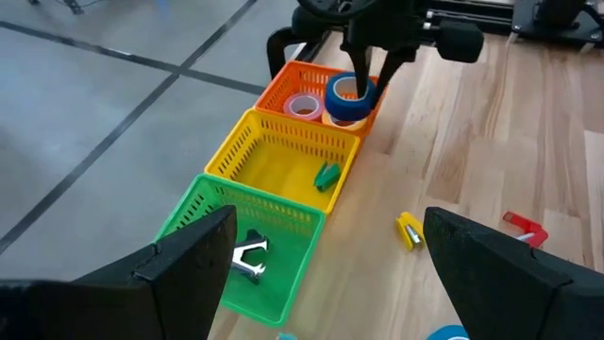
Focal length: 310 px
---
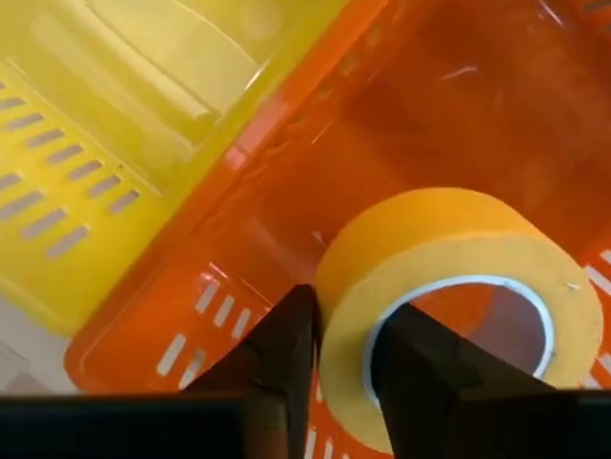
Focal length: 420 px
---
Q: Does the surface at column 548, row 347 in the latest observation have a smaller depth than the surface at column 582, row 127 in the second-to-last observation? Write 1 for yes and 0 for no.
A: 1
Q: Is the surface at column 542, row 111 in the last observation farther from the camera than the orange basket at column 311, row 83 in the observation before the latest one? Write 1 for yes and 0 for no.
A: 0
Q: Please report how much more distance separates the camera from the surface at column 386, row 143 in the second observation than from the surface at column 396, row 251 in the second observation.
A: 4.5 cm.
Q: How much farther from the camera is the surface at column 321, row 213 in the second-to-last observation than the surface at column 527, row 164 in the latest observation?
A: 17.7 cm.
